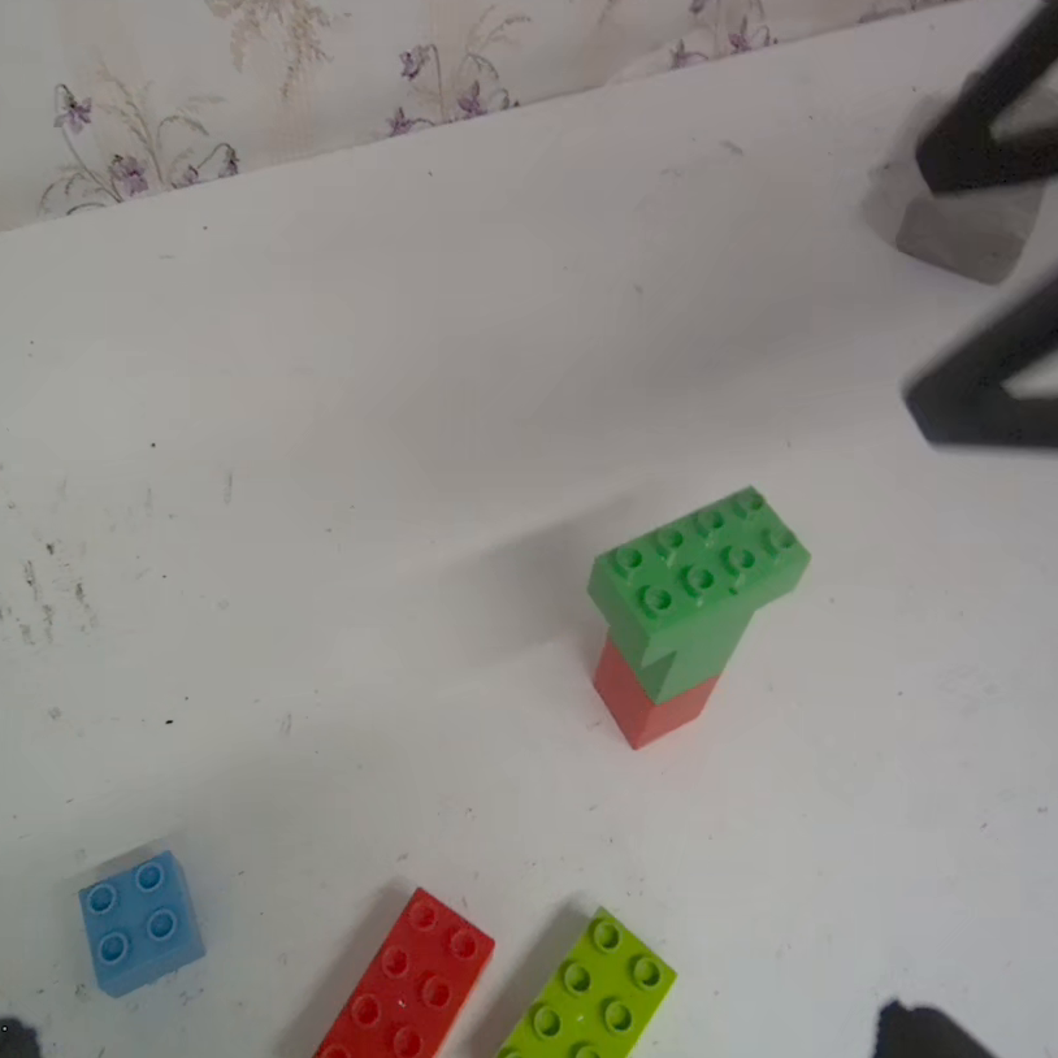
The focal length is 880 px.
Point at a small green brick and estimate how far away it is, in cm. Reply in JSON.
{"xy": [588, 1015], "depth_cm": 27.8}
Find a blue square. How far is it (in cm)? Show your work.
Position in the image: (137, 913)
Endpoints: (116, 874), (162, 977)
Span in pixels = √((162 - 116)² + (977 - 874)²) = 113 px
Real span ≈ 3.5 cm
Depth = focal length · real span / span in pixels = 880 · 3.5 / 113 = 27.3 cm
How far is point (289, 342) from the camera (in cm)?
46.8
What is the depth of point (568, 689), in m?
0.36
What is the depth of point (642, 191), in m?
0.55
